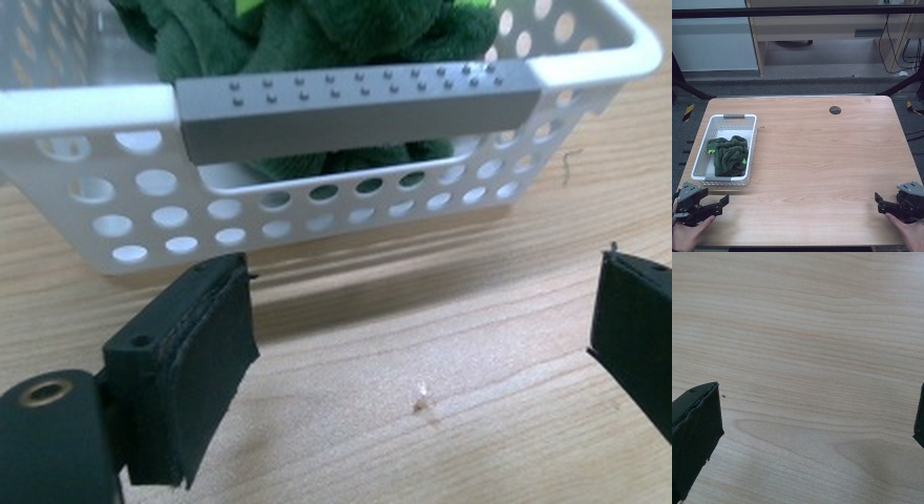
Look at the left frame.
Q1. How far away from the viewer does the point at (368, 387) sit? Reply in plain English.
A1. About 13.8 cm.

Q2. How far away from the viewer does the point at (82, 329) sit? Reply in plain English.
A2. About 14.3 cm.

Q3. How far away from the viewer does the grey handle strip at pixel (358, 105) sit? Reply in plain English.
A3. About 9.4 cm.

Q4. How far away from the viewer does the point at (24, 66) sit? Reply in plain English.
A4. About 13.1 cm.

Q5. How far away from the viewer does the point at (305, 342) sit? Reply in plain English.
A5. About 14.4 cm.

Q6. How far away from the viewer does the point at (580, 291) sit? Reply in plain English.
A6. About 16.1 cm.

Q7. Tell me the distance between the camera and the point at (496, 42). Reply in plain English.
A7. Estimated at 17.6 cm.

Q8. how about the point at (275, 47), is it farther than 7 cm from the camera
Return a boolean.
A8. True

